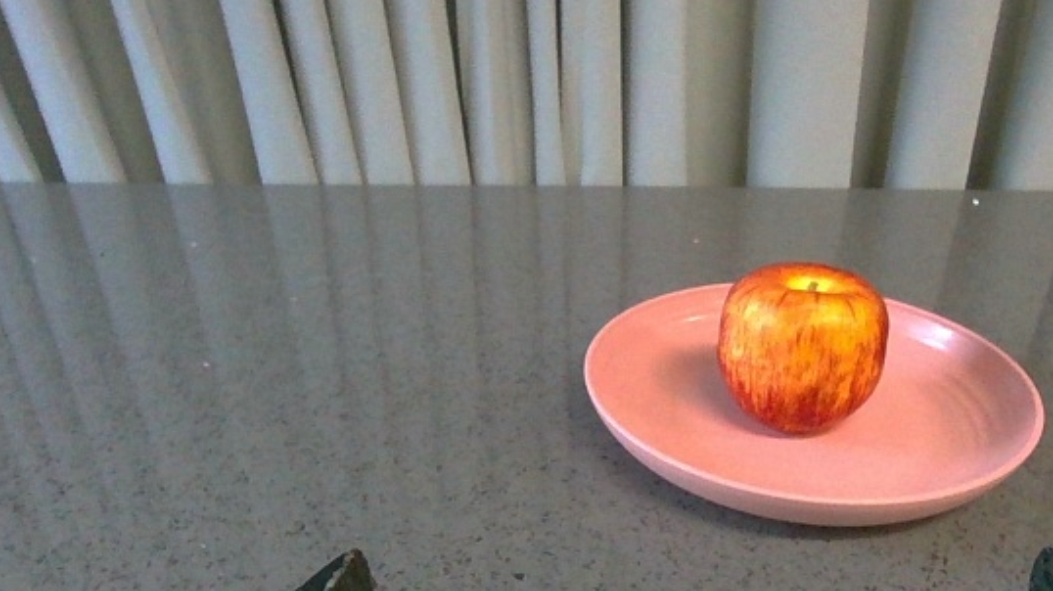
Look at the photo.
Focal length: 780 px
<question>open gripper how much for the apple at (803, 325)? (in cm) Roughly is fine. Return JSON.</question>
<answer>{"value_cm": 7}</answer>
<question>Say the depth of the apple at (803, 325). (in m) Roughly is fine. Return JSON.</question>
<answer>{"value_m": 0.30}</answer>
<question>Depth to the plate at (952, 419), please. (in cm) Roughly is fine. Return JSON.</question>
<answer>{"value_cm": 35}</answer>
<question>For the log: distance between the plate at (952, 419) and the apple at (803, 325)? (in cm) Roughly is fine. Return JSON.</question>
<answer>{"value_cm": 10}</answer>
